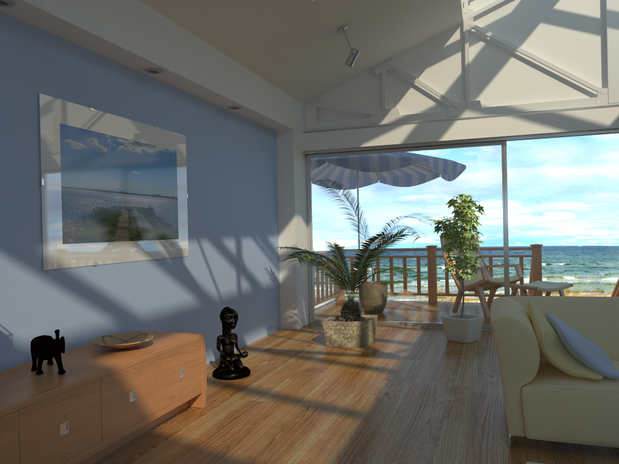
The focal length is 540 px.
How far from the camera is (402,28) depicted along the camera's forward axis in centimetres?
523

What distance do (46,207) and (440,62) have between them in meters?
4.36

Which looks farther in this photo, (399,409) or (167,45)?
(167,45)

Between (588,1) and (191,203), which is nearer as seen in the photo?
(191,203)

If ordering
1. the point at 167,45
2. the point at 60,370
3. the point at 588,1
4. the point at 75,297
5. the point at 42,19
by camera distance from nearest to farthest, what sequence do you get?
the point at 60,370
the point at 42,19
the point at 75,297
the point at 167,45
the point at 588,1

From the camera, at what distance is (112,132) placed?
3.37 meters

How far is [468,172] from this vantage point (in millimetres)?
5688

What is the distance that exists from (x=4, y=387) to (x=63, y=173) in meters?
1.22

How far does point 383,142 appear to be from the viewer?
19.2 feet

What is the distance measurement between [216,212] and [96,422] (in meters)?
2.42

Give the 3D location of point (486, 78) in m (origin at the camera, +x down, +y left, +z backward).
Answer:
(-1.60, -1.85, -5.59)

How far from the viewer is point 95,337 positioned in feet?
10.5

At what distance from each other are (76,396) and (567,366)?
88.7 inches

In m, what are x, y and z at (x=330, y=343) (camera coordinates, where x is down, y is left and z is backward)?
(1.04, -0.19, -4.99)

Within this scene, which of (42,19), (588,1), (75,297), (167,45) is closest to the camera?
(42,19)

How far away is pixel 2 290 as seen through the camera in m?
2.60

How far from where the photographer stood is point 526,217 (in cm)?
1157

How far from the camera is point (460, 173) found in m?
5.71

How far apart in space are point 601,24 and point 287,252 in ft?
12.8

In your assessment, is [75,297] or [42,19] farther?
[75,297]

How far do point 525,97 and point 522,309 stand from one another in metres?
3.18

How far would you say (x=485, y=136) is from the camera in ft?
18.1

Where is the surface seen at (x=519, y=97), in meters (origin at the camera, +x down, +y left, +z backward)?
(-1.38, -2.15, -5.49)
